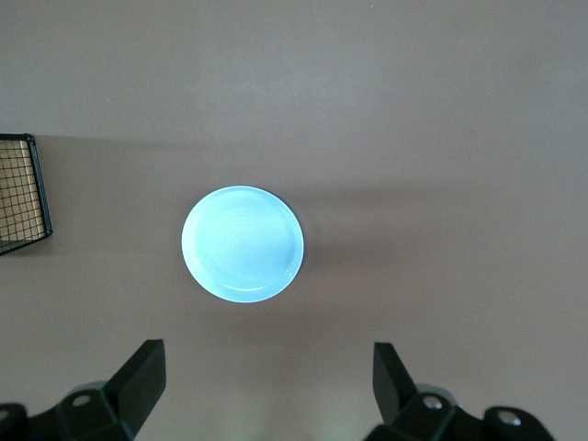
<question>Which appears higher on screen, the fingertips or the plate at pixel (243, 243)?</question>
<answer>the plate at pixel (243, 243)</answer>
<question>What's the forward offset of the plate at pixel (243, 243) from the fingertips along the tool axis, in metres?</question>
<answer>0.390</answer>
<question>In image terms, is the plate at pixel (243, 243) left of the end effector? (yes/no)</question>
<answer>yes</answer>
